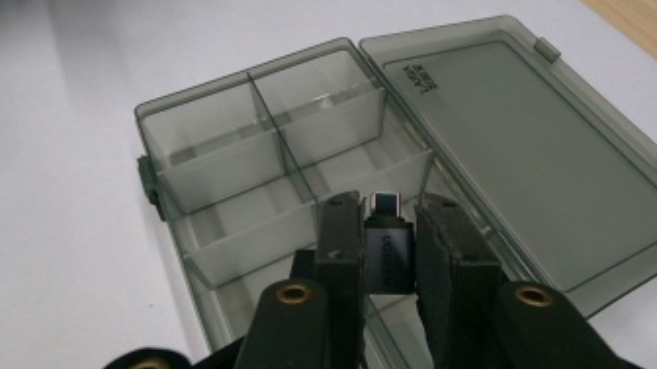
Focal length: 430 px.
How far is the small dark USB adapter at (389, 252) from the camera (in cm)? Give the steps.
Real size ≈ 2.2 cm
Endpoints: (389, 194), (389, 293)
Size in pixels = 293 − 194 = 99 px
Depth = focal length × real size ÷ size in pixels = 430 × 2.2 ÷ 99 = 9.6 cm
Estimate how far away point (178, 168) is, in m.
0.208
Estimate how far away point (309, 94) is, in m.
0.268
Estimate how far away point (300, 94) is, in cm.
26.5
